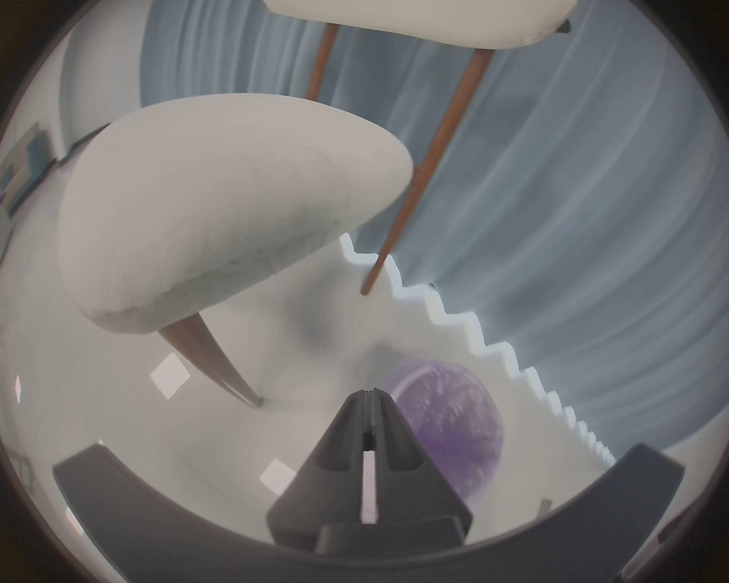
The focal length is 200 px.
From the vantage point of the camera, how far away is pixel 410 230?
631mm

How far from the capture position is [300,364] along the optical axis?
463 mm

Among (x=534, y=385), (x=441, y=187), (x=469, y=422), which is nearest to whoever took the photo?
(x=469, y=422)

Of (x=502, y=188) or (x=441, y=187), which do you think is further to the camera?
(x=441, y=187)

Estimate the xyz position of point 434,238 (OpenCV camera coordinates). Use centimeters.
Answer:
(20.9, -16.1, 55.8)

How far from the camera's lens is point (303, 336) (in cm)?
50.5

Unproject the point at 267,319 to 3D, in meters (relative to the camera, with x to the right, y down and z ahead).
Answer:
(-0.264, 0.076, 0.506)

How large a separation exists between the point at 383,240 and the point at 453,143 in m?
0.38

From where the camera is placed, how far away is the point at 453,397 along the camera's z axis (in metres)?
0.32

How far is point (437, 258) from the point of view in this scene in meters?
0.60

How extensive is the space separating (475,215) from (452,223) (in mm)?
65

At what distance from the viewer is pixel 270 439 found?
1.195 ft

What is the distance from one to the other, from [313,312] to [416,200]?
39.5 centimetres

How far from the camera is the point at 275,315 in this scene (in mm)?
518

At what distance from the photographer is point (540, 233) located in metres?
0.38

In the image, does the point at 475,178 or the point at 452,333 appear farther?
the point at 452,333

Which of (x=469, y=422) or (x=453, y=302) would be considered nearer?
(x=469, y=422)

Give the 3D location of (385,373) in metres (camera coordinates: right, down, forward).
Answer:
(0.060, 0.223, 0.515)

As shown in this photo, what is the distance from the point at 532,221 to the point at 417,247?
0.35 m

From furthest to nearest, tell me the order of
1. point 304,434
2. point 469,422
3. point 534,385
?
point 534,385
point 304,434
point 469,422

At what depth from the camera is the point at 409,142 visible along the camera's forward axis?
1.377ft

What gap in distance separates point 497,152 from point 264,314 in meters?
0.72
